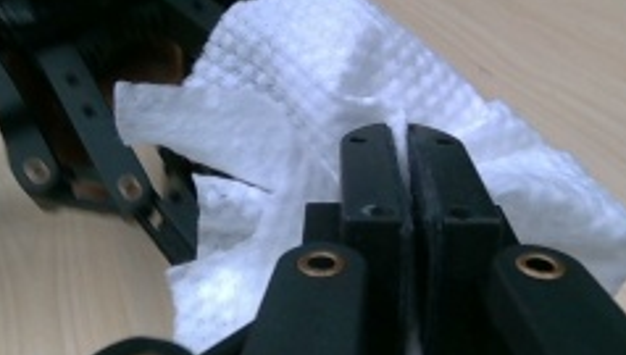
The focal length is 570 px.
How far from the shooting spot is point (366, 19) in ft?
0.42

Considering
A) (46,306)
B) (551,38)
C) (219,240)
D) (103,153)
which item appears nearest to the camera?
(219,240)

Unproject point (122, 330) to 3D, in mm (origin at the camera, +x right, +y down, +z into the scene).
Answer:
(-81, 65, 253)

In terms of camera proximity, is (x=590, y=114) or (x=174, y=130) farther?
(x=590, y=114)

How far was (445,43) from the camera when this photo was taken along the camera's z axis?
0.38 metres

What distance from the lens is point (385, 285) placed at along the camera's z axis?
0.255 feet

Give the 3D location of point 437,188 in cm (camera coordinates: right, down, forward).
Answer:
(1.8, 0.1, 8.2)

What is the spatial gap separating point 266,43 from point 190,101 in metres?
0.02

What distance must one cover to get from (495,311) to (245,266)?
5.8 cm

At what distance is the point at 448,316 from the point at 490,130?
0.06 meters

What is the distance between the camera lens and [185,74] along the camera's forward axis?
198 millimetres

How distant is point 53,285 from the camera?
0.28 m

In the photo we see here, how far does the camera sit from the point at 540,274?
66 millimetres

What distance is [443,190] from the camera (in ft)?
0.27

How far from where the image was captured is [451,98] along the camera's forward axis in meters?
0.13

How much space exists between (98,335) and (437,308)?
8.35 inches

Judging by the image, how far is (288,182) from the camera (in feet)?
0.38

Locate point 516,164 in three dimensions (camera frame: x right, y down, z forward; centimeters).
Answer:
(4.0, -0.3, 11.2)

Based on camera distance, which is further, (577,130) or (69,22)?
(577,130)

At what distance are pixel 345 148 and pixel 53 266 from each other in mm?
235

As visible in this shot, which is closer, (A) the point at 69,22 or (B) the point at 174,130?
(B) the point at 174,130

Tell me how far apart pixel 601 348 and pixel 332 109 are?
7.0 cm

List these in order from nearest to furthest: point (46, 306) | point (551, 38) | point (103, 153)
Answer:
point (103, 153), point (46, 306), point (551, 38)
